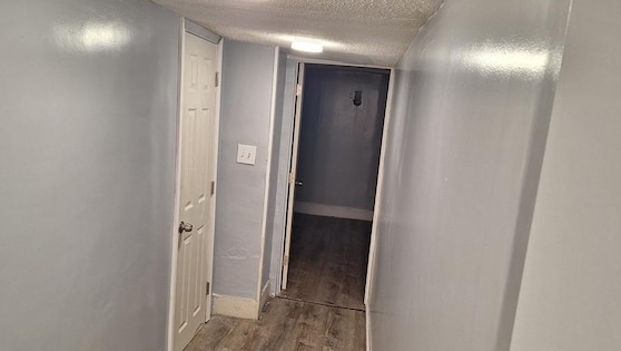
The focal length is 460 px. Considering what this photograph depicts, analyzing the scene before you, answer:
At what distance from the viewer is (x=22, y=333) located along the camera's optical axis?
1.41m

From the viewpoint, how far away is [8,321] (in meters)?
1.34

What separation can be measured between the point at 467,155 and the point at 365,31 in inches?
56.5

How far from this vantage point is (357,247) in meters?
5.69

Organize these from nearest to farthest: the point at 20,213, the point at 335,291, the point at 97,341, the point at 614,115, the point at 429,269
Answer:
the point at 614,115 → the point at 429,269 → the point at 20,213 → the point at 97,341 → the point at 335,291

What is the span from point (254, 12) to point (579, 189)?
1.79m

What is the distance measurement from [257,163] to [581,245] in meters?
3.09

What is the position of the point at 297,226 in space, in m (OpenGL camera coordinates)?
(-0.18, -0.71, -6.33)

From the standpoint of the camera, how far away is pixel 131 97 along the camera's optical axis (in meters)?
1.98

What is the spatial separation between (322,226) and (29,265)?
203 inches

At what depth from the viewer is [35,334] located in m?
1.47

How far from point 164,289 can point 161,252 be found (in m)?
0.25

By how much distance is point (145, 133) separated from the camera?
84.6 inches

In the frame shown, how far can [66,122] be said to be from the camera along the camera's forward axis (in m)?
1.53

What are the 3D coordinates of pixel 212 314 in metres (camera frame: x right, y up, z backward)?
(-0.80, -1.12, -3.67)

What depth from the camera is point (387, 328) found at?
1.96 m

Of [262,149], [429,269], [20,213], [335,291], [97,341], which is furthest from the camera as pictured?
[335,291]

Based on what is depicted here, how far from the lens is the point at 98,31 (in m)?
1.65

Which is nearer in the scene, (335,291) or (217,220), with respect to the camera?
(217,220)

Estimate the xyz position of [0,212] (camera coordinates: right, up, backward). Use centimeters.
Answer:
(-87, -10, -126)

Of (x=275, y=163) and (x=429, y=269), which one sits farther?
(x=275, y=163)

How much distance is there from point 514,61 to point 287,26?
5.96ft

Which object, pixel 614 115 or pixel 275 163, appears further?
pixel 275 163
